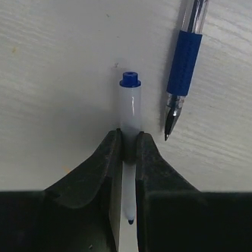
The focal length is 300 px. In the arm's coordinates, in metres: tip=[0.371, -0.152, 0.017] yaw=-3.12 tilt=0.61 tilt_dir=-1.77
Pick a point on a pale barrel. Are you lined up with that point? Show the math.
Pale barrel: at (130, 105)
Spot straight below the gripper: (130, 136)
Offset right in the image: about -0.001 m
Offset up in the image: about 0.018 m
Image right, in the arm's axes = (cos(yaw), sin(yaw)) = (cos(-3.12), sin(-3.12)) = (-1.000, -0.022)
Image up, in the arm's axes = (-sin(yaw), cos(yaw)) = (0.022, -1.000)
Move = offset right * image right + offset up * image up = -0.001 * (-1.000, -0.022) + 0.018 * (0.022, -1.000) = (0.001, -0.018) m
Target = tip + move = (0.371, -0.152) + (0.001, -0.018) = (0.372, -0.170) m
Length of the move = sqrt(0.001^2 + (-0.018)^2) = 0.018 m
Lined up (within 0.02 m)? 0.018 < 0.02, so yes
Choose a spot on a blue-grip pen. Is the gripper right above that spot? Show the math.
Blue-grip pen: at (187, 58)
Spot straight below the gripper: (130, 136)
Offset right in the image: about 0.026 m
Offset up in the image: about 0.039 m
Image right, in the arm's axes = (cos(yaw), sin(yaw)) = (cos(-3.12), sin(-3.12)) = (-1.000, -0.022)
Image up, in the arm's axes = (-sin(yaw), cos(yaw)) = (0.022, -1.000)
Move = offset right * image right + offset up * image up = 0.026 * (-1.000, -0.022) + 0.039 * (0.022, -1.000) = (-0.025, -0.040) m
Target = tip + move = (0.371, -0.152) + (-0.025, -0.040) = (0.346, -0.192) m
Length of the move = sqrt((-0.025)^2 + (-0.040)^2) = 0.047 m
Lined up (within 0.02 m)? 0.047 >= 0.02, so no
